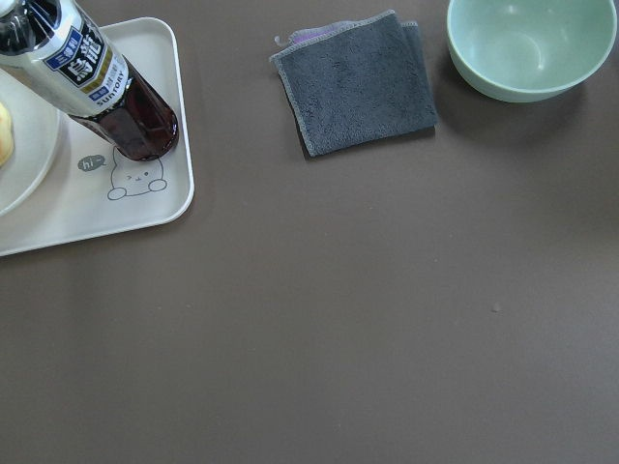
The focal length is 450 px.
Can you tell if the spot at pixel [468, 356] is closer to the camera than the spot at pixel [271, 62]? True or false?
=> true
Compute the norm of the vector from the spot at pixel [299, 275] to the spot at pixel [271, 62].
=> 8.3 inches
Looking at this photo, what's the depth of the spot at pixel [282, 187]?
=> 16.5 inches
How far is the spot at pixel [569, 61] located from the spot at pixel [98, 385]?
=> 19.8 inches
